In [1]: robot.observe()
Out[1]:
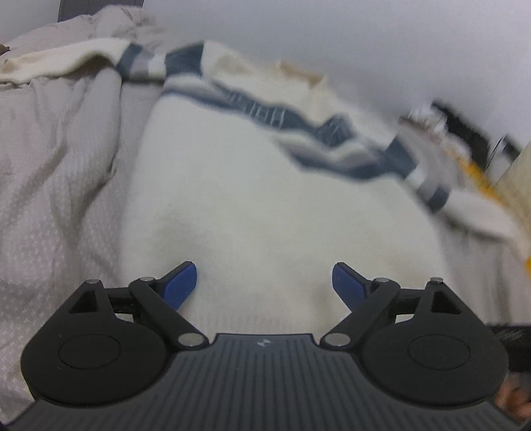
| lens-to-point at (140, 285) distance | 9.1 centimetres. |
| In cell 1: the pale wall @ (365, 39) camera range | 95.9 centimetres. |
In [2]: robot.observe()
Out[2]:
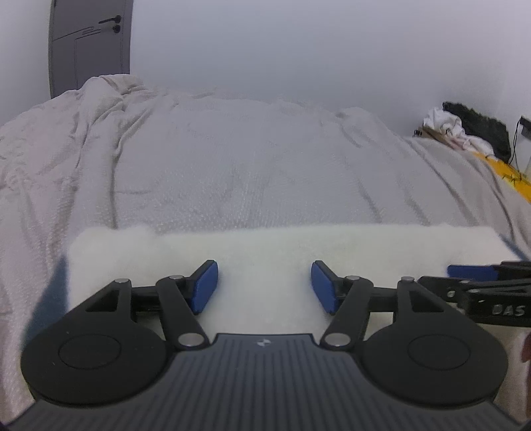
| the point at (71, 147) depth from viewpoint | 37.9 centimetres. |
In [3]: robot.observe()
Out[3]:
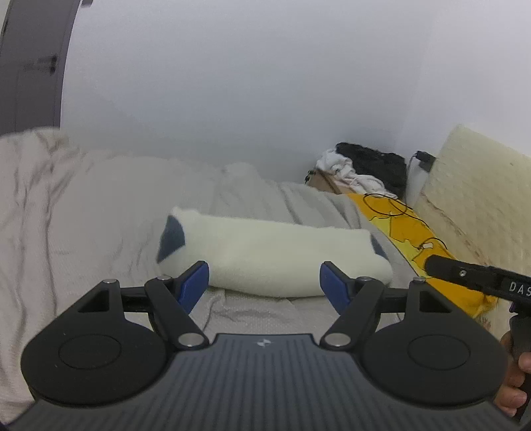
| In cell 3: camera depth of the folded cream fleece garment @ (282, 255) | 51.0 centimetres. |
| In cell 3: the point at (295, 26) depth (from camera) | 103.2 centimetres. |
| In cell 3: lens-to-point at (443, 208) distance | 80.9 centimetres. |
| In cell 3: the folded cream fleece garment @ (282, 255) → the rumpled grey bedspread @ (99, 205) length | 49.2 centimetres. |
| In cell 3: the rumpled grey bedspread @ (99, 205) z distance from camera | 55.9 centimetres. |
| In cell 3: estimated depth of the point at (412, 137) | 121.7 centimetres. |
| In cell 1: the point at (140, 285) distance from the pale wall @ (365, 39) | 134.3 centimetres. |
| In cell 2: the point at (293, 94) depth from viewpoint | 110.1 centimetres. |
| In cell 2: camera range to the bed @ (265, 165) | 39.7 centimetres. |
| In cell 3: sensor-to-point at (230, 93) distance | 119.3 centimetres. |
